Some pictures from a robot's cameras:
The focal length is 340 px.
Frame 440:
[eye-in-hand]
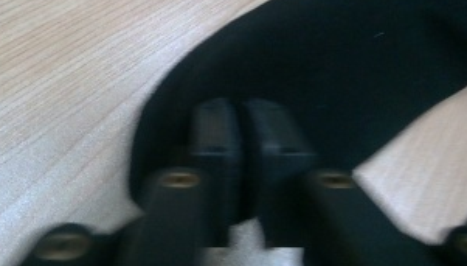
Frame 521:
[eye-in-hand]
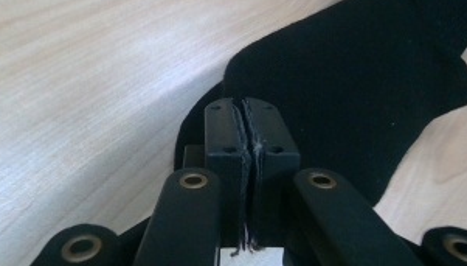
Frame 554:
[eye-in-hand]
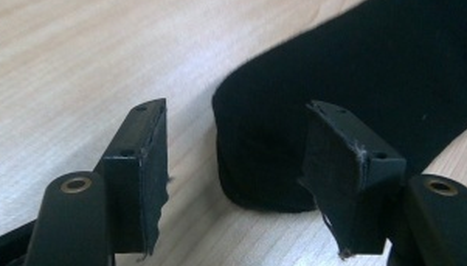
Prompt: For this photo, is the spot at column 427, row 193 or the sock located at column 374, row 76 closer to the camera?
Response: Of the spot at column 427, row 193 and the sock located at column 374, row 76, nearest the camera position is the spot at column 427, row 193.

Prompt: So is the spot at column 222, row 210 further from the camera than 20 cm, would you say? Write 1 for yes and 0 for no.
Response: 0

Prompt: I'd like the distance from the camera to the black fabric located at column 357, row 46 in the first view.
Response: The estimated depth of the black fabric located at column 357, row 46 in the first view from the camera is 13.6 cm.

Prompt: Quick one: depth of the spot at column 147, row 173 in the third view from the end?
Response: The camera sees the spot at column 147, row 173 in the third view from the end at a depth of 9.4 cm.

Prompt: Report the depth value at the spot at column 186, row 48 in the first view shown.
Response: Looking through the camera, the spot at column 186, row 48 in the first view shown is about 12.6 cm away.

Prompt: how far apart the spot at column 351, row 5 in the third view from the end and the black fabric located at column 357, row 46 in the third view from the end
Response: A straight line from the spot at column 351, row 5 in the third view from the end to the black fabric located at column 357, row 46 in the third view from the end would be 2.5 cm long.

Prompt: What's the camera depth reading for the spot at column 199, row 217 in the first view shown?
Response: The distance from the camera to the spot at column 199, row 217 in the first view shown is 6.1 cm.

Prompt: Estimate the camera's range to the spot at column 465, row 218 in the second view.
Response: The spot at column 465, row 218 in the second view lies at roughly 19.9 cm from the camera.

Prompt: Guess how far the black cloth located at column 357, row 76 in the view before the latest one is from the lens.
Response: The black cloth located at column 357, row 76 in the view before the latest one has a depth from the camera of 20.5 cm.

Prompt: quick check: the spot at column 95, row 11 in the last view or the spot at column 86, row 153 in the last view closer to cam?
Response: Comparing the spot at column 95, row 11 in the last view with the spot at column 86, row 153 in the last view, the nearer to the camera is the spot at column 86, row 153 in the last view.

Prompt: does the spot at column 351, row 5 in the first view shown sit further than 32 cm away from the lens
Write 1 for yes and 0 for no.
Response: 0

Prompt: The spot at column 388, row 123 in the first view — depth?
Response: The camera is separated from the spot at column 388, row 123 in the first view by 12.1 cm.

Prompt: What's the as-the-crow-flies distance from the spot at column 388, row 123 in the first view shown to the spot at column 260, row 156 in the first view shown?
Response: The distance from the spot at column 388, row 123 in the first view shown to the spot at column 260, row 156 in the first view shown is 6.4 cm.

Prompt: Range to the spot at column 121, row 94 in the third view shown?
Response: The z-distance from the camera to the spot at column 121, row 94 in the third view shown is 14.1 cm.

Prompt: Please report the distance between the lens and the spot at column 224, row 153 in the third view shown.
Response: The image puts the spot at column 224, row 153 in the third view shown at a depth of 13.6 cm.

